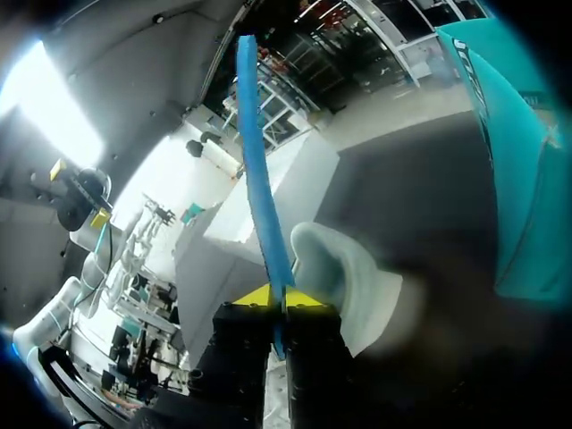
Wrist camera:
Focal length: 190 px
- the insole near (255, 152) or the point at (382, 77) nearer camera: The insole near (255, 152).
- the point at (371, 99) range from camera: 2.32 m.
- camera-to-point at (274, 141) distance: 4.14 m.
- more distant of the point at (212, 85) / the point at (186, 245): The point at (212, 85).
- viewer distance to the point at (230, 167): 4.85 m.
